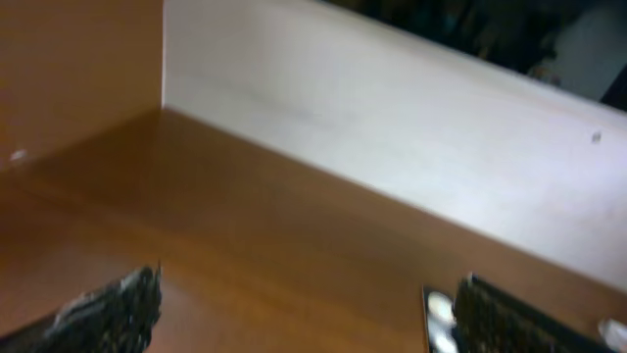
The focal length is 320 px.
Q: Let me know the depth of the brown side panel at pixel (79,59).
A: 60.0 centimetres
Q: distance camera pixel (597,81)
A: 81.6 centimetres
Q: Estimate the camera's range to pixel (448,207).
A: 85.8 centimetres
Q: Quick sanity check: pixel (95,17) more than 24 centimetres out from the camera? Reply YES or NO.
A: YES
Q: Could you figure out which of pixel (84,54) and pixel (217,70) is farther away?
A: pixel (217,70)
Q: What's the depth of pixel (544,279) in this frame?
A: 77.3 centimetres
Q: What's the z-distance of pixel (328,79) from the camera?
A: 77.5 centimetres
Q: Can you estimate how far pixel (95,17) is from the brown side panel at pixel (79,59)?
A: 8.6 centimetres
